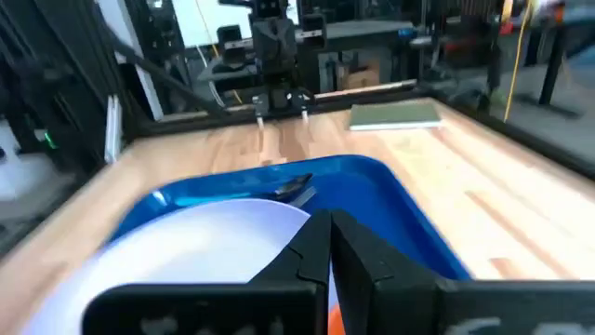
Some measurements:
Q1. What is the depth value of point (564, 80), in inches? Format: JSON
A1. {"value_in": 129.7}

Q2. Estimate depth: point (61, 26). I need it in inches. Format: JSON
A2. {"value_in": 24.4}

Q3. Does point (38, 225) sit beyond the 8 inches mark from the camera? Format: JSON
A3. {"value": true}

Q4. Find the depth of point (157, 147). I need it in inches. Format: JSON
A4. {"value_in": 26.2}

Q5. So how far away from us is point (197, 191) in this picture, in inches? Format: JSON
A5. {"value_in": 17.7}

Q6. How far is point (62, 19) from where the picture was taken, in inches? Format: JSON
A6. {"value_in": 24.0}

Q7. Work out how far point (51, 270) is from the camera's viewpoint. I need it in inches. Format: JSON
A7. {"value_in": 13.4}

